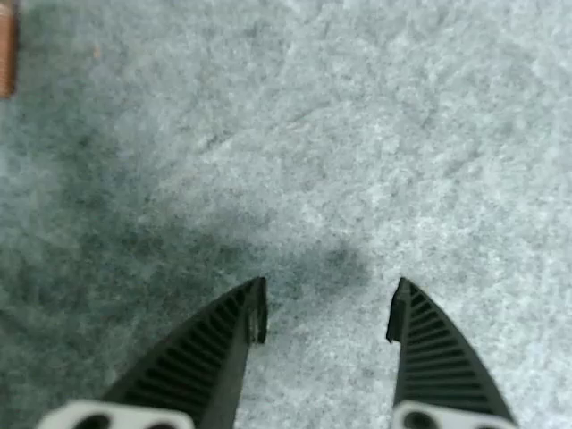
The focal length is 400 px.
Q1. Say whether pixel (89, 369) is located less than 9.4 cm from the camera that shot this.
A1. No.

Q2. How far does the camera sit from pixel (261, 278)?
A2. 12.3 cm.

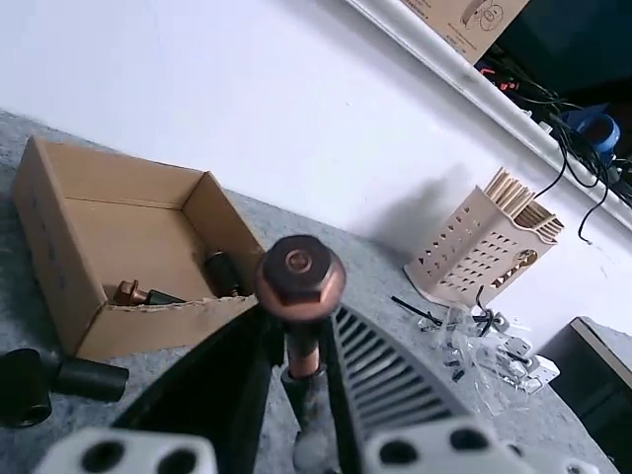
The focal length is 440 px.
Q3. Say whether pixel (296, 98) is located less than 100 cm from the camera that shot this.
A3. Yes.

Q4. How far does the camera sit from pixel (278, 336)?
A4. 11.3 cm.

